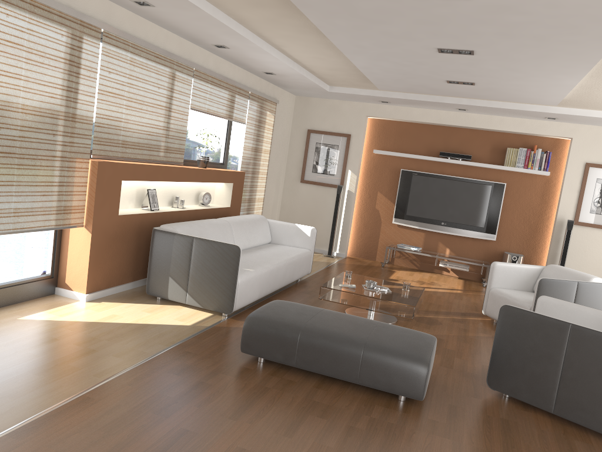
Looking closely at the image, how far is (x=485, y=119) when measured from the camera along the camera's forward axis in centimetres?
773

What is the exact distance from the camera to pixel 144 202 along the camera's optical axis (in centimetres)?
535

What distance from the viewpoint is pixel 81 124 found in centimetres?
419

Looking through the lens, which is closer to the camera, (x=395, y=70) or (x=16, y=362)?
(x=16, y=362)

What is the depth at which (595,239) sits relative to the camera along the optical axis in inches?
290

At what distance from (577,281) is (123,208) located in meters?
4.53

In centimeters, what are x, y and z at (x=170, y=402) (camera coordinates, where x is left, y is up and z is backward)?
(73, -99, -292)

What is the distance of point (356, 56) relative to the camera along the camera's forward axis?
5.03 meters

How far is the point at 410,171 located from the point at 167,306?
4926 mm

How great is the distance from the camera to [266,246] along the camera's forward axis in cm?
630

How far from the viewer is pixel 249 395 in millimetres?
3140

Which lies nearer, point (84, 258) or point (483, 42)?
point (483, 42)

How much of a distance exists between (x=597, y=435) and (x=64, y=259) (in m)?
4.21

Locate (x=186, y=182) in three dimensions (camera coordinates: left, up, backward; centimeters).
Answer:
(136, 51, -616)

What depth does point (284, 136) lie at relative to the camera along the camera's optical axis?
8.50 meters

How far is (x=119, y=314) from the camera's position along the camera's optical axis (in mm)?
4254

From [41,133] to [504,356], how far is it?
367 centimetres

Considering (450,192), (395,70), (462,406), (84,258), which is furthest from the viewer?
(450,192)

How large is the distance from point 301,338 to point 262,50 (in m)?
3.21

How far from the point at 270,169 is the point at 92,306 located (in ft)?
14.1

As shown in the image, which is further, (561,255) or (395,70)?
(561,255)

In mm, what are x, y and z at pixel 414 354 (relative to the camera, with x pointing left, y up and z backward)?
(-722, -812, -3310)

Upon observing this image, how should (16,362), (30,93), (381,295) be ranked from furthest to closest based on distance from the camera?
(381,295) → (30,93) → (16,362)
